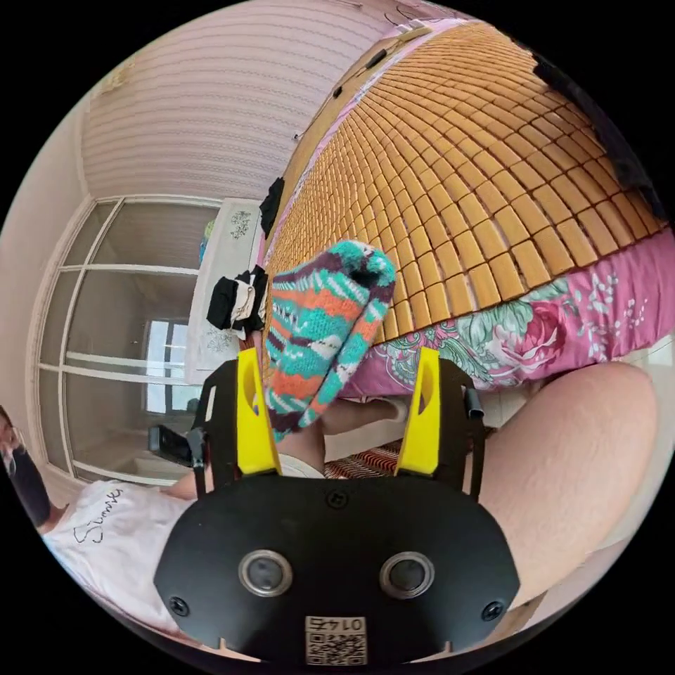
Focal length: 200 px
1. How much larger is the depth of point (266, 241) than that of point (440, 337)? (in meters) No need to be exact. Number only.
1.4
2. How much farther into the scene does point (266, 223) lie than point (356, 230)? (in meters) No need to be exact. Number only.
1.2
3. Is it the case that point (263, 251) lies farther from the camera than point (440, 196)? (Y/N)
Y
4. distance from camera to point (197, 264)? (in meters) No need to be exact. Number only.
1.6
